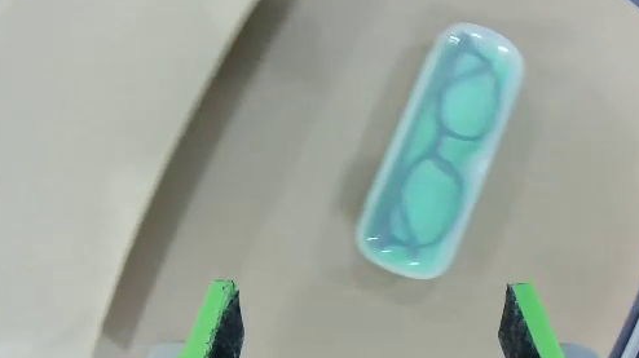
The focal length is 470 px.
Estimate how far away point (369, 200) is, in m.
0.292
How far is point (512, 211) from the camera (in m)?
0.312
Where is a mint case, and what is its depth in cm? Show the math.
Pixel: (444, 151)
Endpoints: (392, 271), (489, 30)
Size in the image = sqrt((489 - 392)^2 + (271 - 30)^2) = 260 px
Actual size: about 17.4 cm
Depth = focal length * actual size / size in the image = 470 * 17.4 / 260 = 31.5 cm
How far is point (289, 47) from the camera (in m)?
0.283
